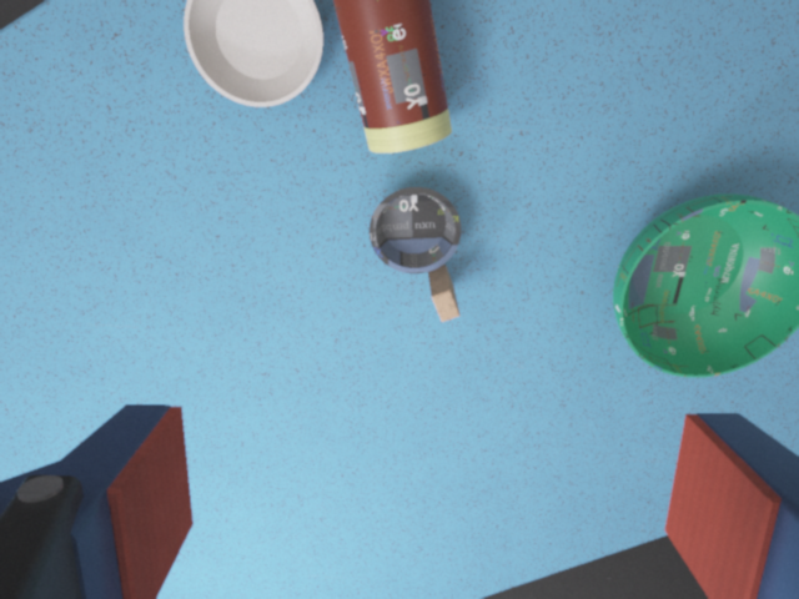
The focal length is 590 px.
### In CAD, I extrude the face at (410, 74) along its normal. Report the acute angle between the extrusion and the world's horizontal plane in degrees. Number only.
74

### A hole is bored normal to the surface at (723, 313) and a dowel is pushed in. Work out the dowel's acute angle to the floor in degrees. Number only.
47

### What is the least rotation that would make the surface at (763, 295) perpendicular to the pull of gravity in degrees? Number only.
54

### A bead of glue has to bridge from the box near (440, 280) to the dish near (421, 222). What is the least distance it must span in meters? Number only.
0.006

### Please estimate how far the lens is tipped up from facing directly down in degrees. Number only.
27

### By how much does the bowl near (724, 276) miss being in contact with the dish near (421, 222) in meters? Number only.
0.115

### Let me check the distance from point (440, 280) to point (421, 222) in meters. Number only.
0.045

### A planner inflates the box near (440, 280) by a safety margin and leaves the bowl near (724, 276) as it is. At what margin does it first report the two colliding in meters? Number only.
0.112

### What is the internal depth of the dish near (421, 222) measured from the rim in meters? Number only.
0.016

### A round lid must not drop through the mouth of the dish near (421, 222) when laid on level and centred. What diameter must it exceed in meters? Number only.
0.057

